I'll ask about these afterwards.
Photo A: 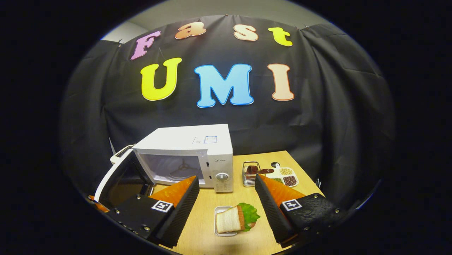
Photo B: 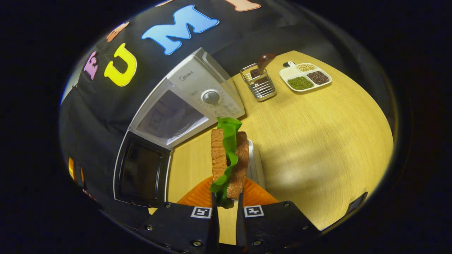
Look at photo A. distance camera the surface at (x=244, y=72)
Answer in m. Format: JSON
{"answer_m": 0.629}
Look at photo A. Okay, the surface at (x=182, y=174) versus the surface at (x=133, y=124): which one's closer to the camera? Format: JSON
{"answer": "surface at (x=182, y=174)"}
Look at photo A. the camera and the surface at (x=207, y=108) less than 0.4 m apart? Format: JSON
{"answer": false}
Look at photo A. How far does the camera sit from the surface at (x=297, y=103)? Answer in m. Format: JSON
{"answer_m": 0.683}
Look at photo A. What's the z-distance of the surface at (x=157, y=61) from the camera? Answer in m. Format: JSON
{"answer_m": 0.525}
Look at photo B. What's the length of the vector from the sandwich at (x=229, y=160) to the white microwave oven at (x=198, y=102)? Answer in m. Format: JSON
{"answer_m": 0.219}
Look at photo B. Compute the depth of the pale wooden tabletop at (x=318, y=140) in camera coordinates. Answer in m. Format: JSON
{"answer_m": 0.187}
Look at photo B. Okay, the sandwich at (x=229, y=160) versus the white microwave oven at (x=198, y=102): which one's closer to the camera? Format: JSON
{"answer": "sandwich"}
